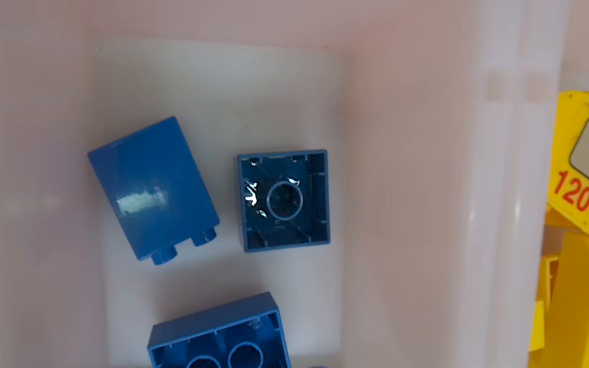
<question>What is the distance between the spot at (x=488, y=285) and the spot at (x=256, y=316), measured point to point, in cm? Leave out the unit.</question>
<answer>7.7</answer>
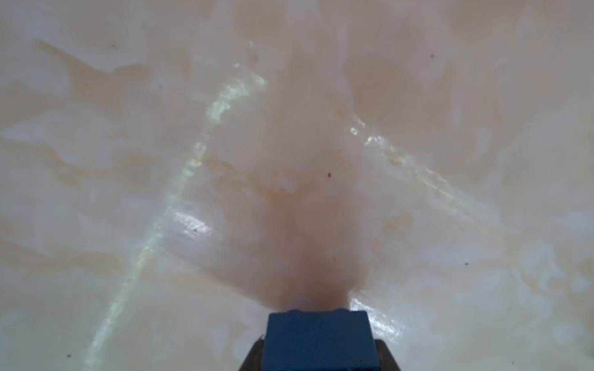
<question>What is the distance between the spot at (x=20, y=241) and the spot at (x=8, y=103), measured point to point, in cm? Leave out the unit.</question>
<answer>4.2</answer>
